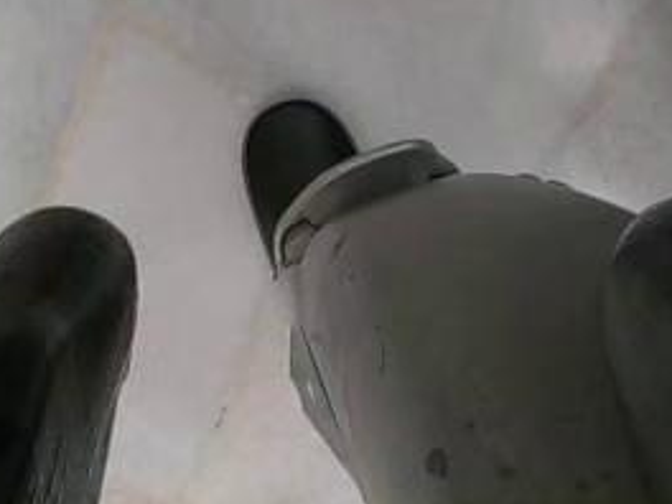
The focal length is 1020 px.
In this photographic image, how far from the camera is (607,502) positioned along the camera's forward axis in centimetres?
10.5

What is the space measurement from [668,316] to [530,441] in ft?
0.104

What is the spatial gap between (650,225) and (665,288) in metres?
0.011

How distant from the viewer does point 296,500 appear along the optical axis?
0.626 m

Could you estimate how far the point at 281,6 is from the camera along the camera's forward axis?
1.894 ft

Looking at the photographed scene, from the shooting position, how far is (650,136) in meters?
0.602

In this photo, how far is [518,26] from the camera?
1.927 ft

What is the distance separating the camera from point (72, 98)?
1.893 feet

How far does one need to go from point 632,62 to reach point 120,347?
1.801ft

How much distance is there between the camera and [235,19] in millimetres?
576

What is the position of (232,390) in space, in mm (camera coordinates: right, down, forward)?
(-62, 84, 612)

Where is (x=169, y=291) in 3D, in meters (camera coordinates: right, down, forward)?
(-0.099, 0.024, 0.600)

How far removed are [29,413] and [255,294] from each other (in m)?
0.537

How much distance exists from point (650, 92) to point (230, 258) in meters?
0.264

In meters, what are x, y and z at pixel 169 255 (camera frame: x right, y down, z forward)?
(-0.098, 0.002, 0.597)

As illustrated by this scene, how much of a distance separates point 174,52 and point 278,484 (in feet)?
0.876

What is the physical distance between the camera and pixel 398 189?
244mm

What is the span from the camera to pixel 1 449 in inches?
2.55
